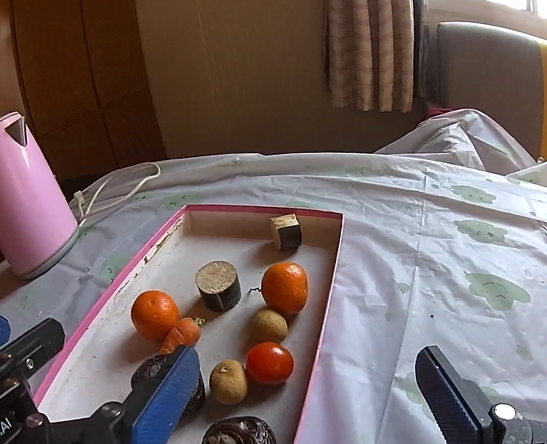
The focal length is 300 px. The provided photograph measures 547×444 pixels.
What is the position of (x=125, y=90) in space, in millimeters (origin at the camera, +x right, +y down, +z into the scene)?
(-801, -723, 1366)

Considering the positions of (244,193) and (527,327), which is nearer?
(527,327)

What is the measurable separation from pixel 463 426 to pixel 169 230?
0.313 metres

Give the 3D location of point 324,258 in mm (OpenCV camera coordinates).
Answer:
(48, 34, 279)

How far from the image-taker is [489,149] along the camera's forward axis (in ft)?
2.003

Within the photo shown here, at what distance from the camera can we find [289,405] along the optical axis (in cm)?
16.1

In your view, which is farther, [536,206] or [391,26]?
[391,26]

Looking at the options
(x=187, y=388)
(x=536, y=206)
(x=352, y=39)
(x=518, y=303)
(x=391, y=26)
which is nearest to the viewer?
(x=187, y=388)

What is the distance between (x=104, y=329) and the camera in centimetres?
22.3

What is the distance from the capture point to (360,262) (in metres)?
0.271

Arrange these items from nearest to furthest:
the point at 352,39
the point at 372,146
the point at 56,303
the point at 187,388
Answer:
the point at 187,388, the point at 56,303, the point at 352,39, the point at 372,146

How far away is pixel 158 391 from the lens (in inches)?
3.05

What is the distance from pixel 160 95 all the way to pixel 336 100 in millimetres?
1054

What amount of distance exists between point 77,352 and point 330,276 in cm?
22.9

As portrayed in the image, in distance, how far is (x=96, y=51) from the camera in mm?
1119

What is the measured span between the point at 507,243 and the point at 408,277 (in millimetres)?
140

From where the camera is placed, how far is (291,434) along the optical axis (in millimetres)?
143

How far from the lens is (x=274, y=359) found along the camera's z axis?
16.8cm

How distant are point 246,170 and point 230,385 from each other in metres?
0.353

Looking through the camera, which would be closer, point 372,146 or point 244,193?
point 244,193

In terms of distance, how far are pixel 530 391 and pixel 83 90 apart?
1642mm

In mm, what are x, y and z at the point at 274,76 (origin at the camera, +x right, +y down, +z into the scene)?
(-8, -661, 1254)

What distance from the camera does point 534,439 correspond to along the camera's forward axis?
39 millimetres
